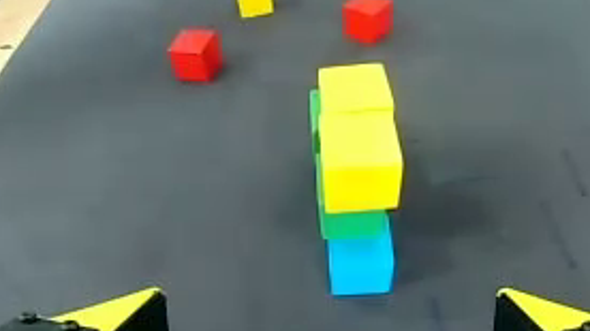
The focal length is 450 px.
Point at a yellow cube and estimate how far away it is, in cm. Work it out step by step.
Pixel: (360, 144)
Opposite edges: (361, 114), (361, 210)
Span in pixels = 210 - 114 = 96 px
Real span ≈ 3.9 cm
Distance from the camera = focal length × real span / span in pixels = 450 × 3.9 / 96 = 18.3 cm
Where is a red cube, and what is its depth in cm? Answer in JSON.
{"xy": [368, 13], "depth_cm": 35.2}
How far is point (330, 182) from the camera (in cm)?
17.1
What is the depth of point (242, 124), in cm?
30.8
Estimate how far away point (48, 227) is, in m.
0.246
